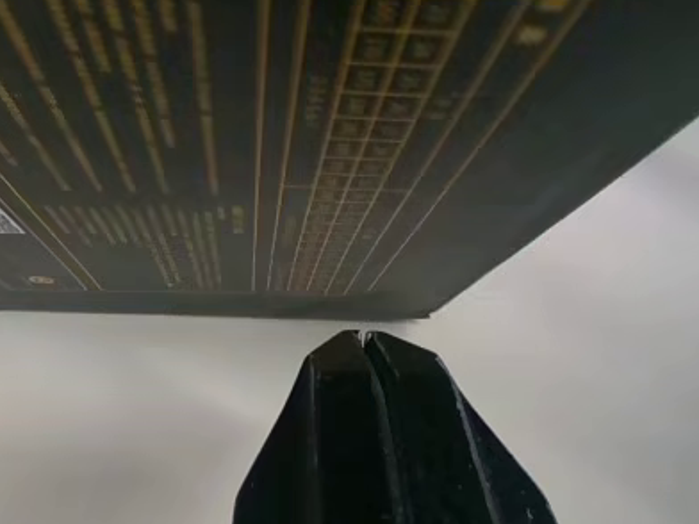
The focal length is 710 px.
### Depth estimate for point (250, 485), please. Measure in centimetres.
I'd estimate 7.2 cm.

### Depth estimate for point (282, 296), please. Measure in centimetres.
I'd estimate 15.7 cm.

### Depth estimate for point (179, 147), please. Measure in centimetres.
I'd estimate 9.1 cm.

### Depth estimate for point (535, 507), please. Measure in centimetres.
I'd estimate 6.5 cm.

